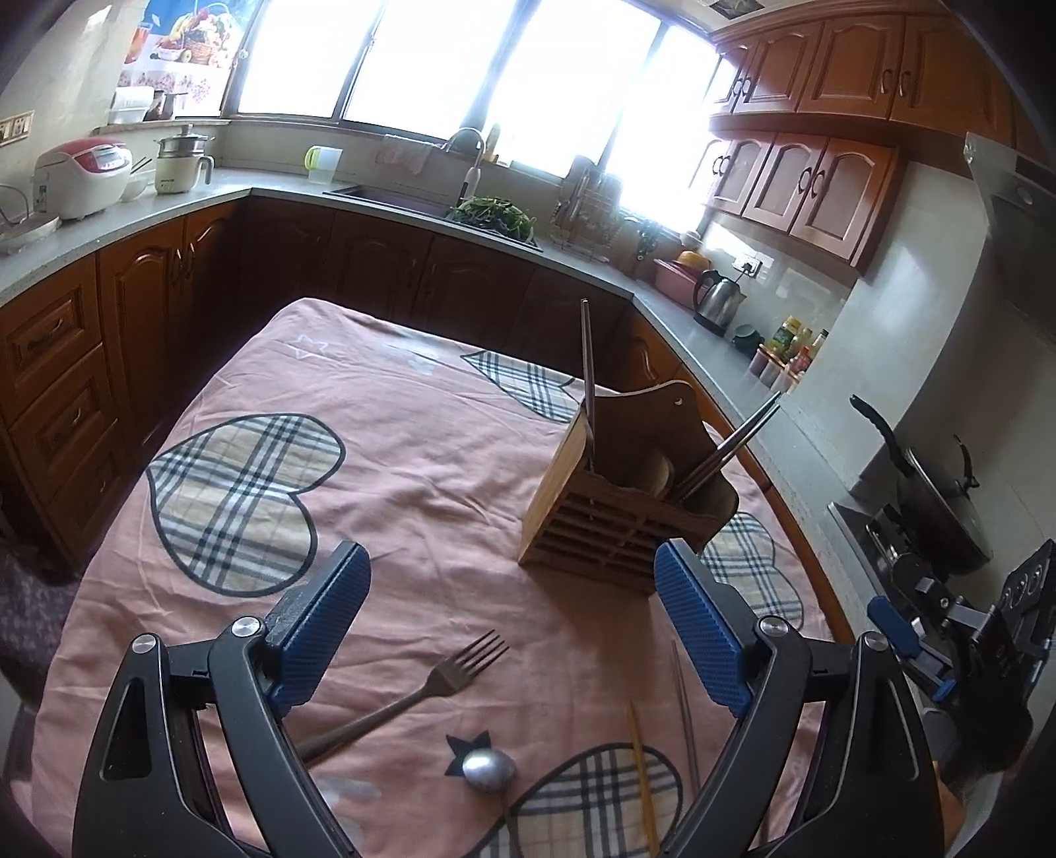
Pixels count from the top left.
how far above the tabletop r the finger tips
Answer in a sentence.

The tips are 17.2 centimeters up.

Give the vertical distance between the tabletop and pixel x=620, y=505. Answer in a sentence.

It's 9.5 centimeters up.

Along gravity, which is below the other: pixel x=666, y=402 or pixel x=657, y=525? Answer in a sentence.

Pixel x=657, y=525 is lower.

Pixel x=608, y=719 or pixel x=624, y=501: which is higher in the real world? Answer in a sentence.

It's pixel x=624, y=501.

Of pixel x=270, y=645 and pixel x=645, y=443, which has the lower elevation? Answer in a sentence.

Pixel x=645, y=443 is lower.

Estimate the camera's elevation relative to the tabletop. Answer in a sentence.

The camera is at 27.0 centimeters.

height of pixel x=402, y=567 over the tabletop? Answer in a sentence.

Its height is 0.0 centimeters.

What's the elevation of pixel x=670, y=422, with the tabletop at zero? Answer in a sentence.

Its height is 14.6 centimeters.

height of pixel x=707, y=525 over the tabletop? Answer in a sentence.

It's 10.4 centimeters up.

